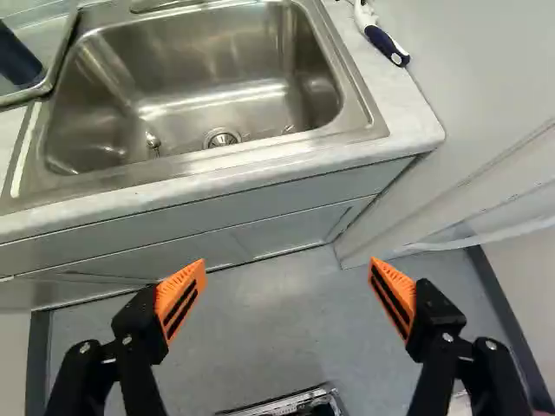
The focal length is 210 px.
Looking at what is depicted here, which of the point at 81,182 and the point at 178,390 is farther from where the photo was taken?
the point at 178,390

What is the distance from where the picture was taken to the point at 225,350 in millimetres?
975

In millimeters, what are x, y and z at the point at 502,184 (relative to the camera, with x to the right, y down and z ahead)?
(293, -43, 274)

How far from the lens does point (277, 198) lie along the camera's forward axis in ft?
1.344

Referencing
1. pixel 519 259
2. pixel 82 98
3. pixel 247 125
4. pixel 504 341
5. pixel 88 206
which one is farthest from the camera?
pixel 504 341

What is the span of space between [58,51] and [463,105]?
0.758 meters

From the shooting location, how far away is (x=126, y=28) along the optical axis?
46.0 cm

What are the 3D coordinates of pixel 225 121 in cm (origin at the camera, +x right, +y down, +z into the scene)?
(-17.7, -28.0, 61.7)

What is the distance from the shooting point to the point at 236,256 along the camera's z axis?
886 mm

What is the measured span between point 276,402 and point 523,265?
1.238 m

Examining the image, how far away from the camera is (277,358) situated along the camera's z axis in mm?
968

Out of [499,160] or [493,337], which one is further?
[493,337]

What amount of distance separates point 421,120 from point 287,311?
3.163 feet

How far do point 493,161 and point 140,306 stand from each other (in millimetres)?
422

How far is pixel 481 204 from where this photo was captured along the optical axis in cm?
31.0

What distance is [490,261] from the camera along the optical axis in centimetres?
104.1

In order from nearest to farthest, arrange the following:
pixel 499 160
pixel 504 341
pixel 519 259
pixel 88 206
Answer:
pixel 499 160 < pixel 88 206 < pixel 519 259 < pixel 504 341

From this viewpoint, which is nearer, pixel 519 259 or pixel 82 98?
pixel 82 98

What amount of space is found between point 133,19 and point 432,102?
65.6 cm

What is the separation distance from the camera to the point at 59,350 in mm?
951

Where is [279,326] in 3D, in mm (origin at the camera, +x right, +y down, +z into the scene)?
(-28, 540, 1013)

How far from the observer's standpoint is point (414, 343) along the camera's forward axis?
117 mm

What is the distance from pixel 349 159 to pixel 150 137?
0.545 m
